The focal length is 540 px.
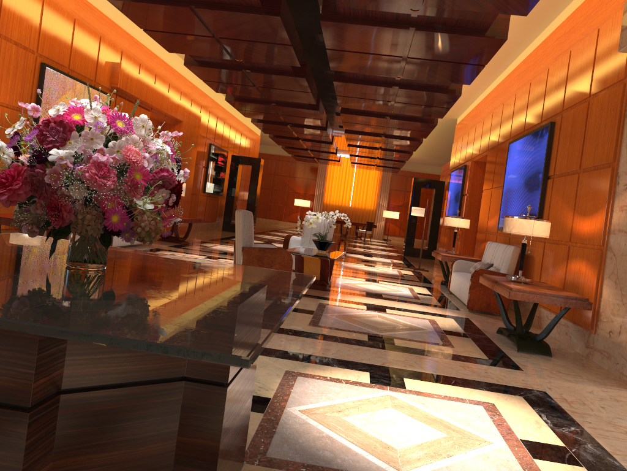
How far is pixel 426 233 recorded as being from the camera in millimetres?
28496

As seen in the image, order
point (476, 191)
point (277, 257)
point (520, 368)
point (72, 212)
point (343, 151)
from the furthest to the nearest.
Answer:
point (343, 151)
point (476, 191)
point (277, 257)
point (520, 368)
point (72, 212)

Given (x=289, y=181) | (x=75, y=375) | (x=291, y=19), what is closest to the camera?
(x=75, y=375)

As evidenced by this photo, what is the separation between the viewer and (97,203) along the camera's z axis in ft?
6.01

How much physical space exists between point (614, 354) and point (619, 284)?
2.00ft

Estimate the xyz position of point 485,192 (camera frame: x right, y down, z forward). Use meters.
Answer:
(3.31, -0.41, 10.44)

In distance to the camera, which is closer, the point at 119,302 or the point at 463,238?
the point at 119,302

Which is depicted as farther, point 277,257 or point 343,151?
point 343,151

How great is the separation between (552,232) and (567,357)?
6.00 ft

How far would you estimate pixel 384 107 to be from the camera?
10.8 m

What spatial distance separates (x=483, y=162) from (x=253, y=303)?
37.1ft

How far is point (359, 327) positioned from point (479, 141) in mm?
7623

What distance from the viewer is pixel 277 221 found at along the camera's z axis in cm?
2926

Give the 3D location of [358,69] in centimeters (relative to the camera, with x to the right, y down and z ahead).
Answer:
(69, -220, 829)

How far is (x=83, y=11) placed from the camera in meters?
8.36

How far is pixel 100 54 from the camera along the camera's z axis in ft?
29.5

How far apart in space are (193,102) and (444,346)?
10666mm

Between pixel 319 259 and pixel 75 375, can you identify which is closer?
pixel 75 375

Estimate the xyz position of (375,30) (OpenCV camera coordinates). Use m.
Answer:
(0.74, -2.18, 6.48)

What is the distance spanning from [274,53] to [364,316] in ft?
13.8

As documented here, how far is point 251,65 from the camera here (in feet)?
30.6

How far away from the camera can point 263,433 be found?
8.34 feet

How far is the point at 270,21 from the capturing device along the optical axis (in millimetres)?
6648
